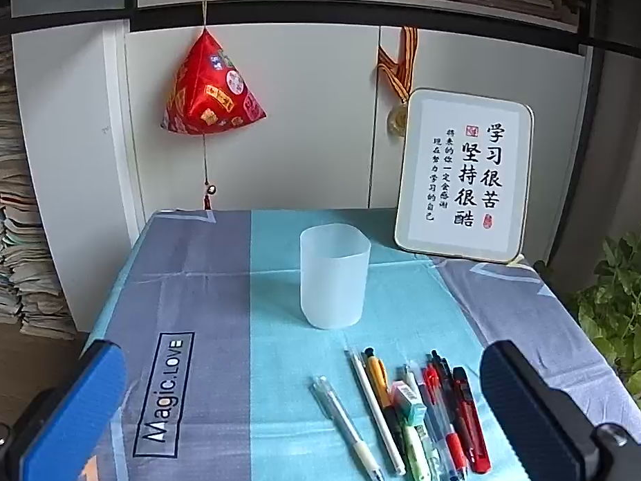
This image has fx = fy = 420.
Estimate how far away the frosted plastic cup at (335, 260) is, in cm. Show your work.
Real span ≈ 11.7 cm
Edges: (335, 223), (335, 329)
Apparent span = 329 - 223 = 106 px
Depth = focal length * real span / apparent span = 420 * 11.7 / 106 = 46.4 cm
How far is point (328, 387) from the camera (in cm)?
37.8
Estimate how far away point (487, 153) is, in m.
0.577
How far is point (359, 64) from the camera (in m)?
0.814
